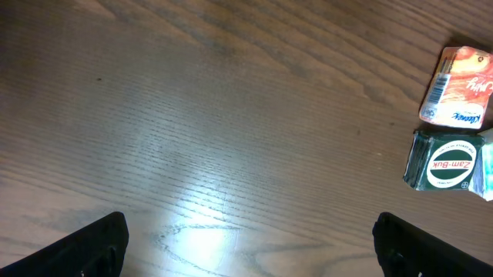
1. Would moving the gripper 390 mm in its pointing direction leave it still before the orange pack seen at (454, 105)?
no
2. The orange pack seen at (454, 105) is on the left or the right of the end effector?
right
